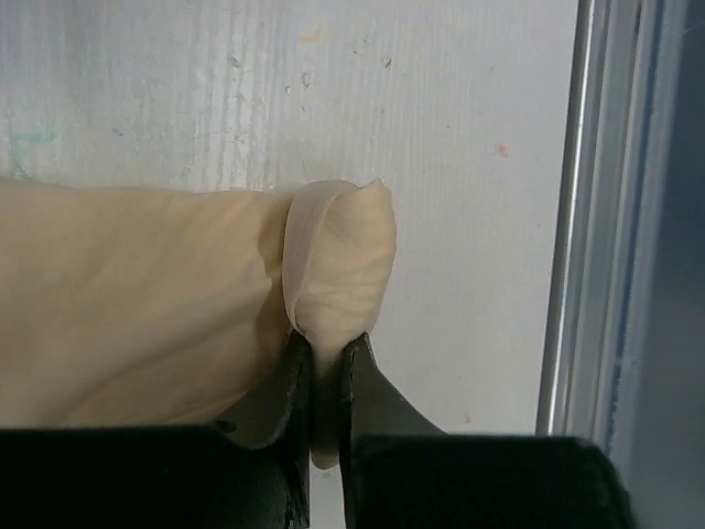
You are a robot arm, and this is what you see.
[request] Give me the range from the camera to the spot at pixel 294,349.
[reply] 12.1 centimetres
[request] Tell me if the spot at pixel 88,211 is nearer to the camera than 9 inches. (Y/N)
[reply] Y
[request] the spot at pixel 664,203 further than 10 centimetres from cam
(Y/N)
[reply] Y
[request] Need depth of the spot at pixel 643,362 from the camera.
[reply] 28.5 centimetres
